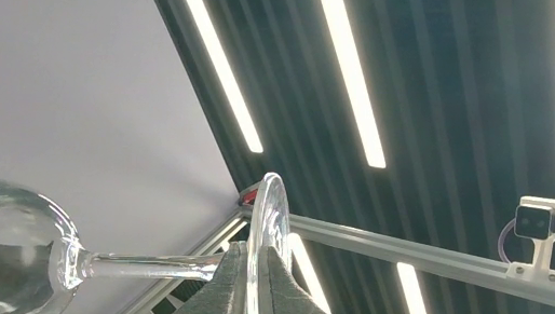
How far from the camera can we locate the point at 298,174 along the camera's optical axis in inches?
112.47

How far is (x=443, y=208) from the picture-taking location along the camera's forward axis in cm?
227.2

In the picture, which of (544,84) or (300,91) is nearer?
(544,84)

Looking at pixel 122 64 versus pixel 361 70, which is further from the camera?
pixel 361 70

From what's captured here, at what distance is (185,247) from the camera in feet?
3.14

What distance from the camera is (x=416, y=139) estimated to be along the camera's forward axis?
2.18 meters

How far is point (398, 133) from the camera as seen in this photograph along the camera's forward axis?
7.314ft

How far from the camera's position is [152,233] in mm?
903

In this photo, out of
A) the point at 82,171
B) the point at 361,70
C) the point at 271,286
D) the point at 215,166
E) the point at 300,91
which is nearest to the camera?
the point at 271,286

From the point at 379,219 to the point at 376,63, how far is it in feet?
2.98

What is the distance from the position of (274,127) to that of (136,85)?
76.44 inches

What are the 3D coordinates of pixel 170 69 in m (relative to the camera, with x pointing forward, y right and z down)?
(0.908, -0.209, -0.168)

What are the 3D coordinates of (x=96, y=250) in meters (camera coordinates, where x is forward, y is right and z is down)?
(0.827, -0.331, 0.172)

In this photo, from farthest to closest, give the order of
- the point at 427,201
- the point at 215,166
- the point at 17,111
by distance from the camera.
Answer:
1. the point at 427,201
2. the point at 215,166
3. the point at 17,111

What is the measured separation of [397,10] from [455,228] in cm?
107.2

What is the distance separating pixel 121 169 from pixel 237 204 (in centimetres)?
29.2

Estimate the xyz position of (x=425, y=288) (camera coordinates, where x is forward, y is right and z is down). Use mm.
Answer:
(2746, 888, 790)

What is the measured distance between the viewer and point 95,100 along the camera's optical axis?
80.9cm

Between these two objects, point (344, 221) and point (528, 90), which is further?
point (344, 221)

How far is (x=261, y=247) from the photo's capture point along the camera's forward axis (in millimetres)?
136

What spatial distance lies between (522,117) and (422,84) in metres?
0.41

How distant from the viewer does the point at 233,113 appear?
110.96 inches

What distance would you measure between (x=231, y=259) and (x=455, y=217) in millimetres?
2314
